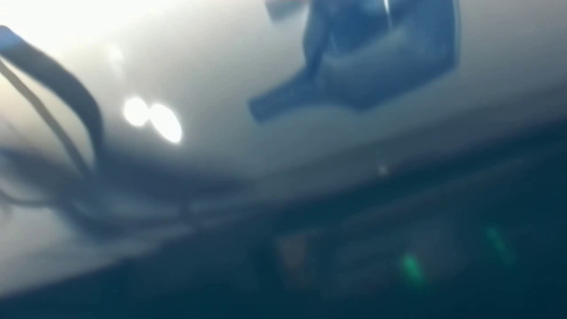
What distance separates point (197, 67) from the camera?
0.777 ft

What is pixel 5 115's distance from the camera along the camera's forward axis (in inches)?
9.39

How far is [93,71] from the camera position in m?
0.230

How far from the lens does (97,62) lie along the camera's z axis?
0.227 m

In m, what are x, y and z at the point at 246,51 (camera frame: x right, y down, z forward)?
(-0.028, -0.080, 0.234)

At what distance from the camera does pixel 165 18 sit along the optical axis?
0.712 feet

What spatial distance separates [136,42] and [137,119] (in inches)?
2.36

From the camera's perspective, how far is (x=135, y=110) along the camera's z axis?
251mm

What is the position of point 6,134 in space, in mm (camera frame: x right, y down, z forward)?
(-211, -21, 247)

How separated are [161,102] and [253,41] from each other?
0.084 m

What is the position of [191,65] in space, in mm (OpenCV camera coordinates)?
(-68, -70, 236)

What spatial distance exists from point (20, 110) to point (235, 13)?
0.174 m

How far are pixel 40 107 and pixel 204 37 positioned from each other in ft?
0.437

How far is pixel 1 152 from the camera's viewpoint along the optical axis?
256 mm

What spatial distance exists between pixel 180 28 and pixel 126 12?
34 mm

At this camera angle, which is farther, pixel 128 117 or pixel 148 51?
pixel 128 117

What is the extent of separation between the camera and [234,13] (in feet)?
0.723

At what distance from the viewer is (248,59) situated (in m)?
0.237

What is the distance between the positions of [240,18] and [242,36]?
11 millimetres
